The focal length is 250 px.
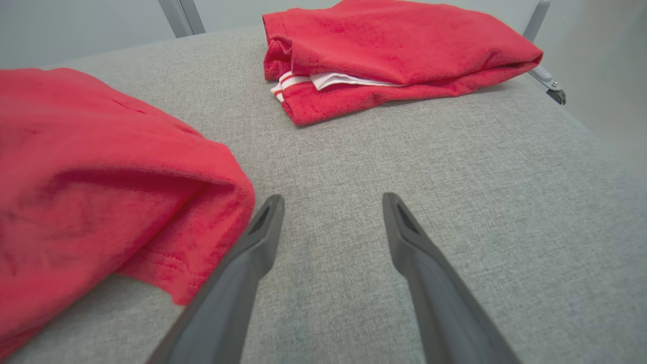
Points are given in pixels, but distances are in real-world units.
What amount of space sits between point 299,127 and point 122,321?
0.14m

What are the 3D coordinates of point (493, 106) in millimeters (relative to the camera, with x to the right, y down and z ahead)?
(131, -56, 187)

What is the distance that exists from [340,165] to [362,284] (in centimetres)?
7.0

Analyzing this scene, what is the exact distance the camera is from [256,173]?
15.3cm

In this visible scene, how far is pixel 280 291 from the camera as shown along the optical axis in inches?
4.56

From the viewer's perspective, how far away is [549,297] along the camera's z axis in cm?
11.2

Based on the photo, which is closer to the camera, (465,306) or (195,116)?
(465,306)

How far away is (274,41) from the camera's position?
0.20 m

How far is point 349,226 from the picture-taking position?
0.13 metres

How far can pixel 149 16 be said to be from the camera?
0.52m

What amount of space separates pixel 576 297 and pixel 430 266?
0.340 feet

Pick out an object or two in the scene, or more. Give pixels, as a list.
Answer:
- garment [101, 177]

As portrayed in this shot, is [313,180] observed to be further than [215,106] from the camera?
No

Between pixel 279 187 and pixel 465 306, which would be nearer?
pixel 465 306

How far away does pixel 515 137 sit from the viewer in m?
0.17

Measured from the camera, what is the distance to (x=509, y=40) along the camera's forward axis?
0.19 meters

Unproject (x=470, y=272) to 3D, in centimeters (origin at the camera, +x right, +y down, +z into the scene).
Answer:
(7.2, 4.5, 11.9)

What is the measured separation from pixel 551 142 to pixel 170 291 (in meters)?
0.25
